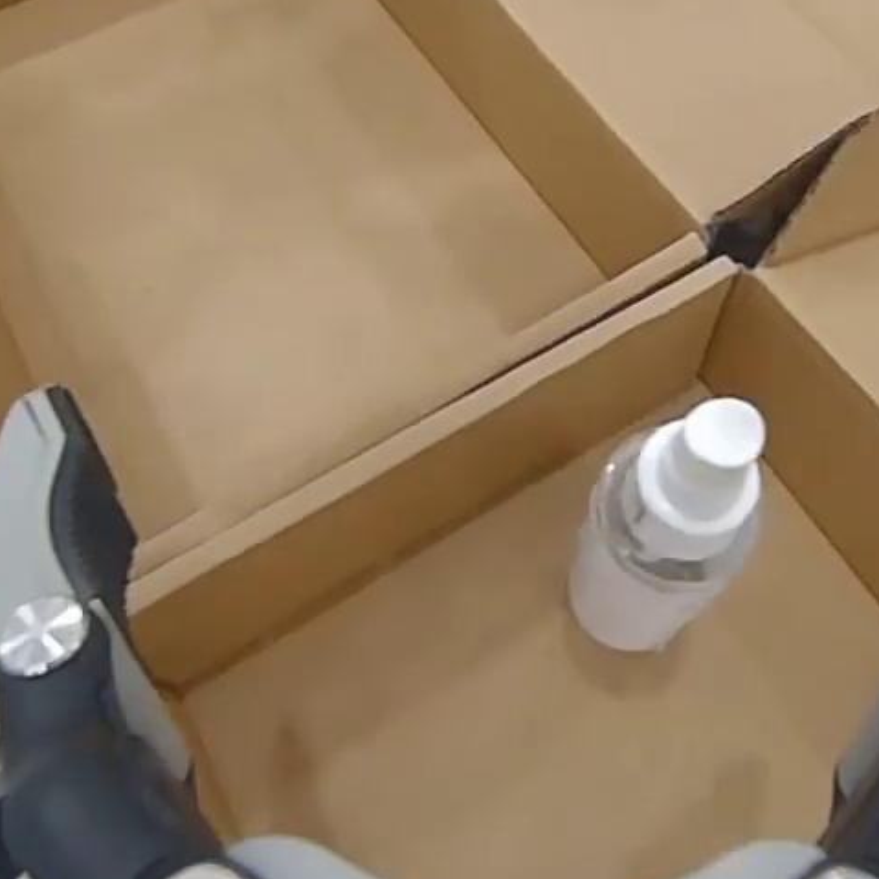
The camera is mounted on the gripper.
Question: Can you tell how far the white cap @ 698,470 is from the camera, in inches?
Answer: 6.7 in.

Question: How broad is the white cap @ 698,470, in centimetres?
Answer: 2.6 cm.

